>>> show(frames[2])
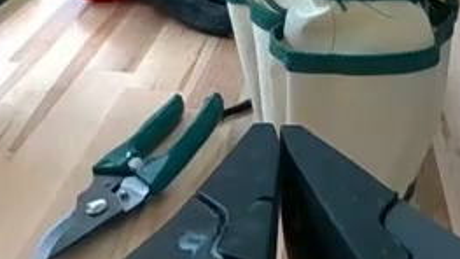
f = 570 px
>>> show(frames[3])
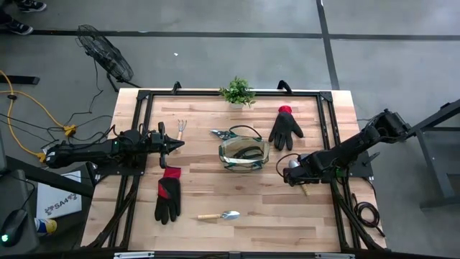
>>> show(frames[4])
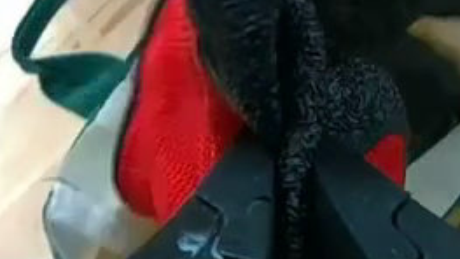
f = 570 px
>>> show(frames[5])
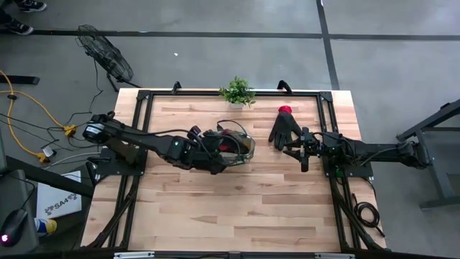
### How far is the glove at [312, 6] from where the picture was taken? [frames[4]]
10.3cm

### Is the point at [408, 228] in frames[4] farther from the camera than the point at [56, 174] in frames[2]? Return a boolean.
false

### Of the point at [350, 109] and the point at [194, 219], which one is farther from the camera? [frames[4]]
the point at [350, 109]

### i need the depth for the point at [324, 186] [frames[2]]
8.0cm

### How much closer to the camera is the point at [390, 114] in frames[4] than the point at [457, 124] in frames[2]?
27.7cm

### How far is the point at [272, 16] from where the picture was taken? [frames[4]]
9.3cm

